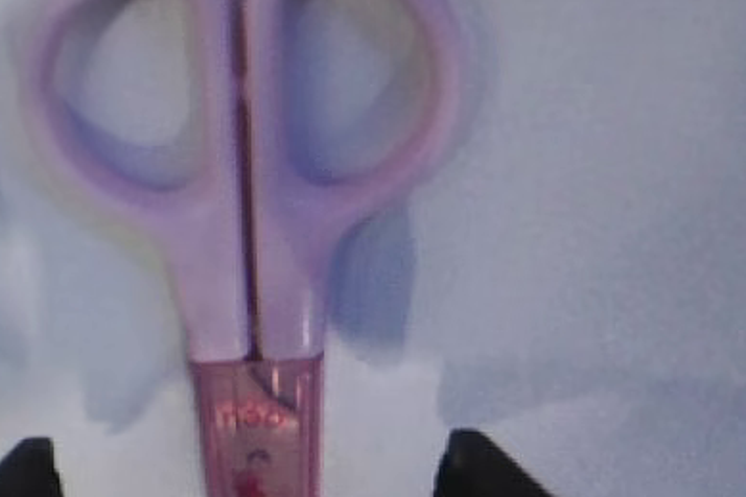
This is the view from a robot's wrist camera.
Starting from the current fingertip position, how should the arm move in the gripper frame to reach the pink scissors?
Right 0.1 inches; up 1.0 inches; forward 0.7 inches.
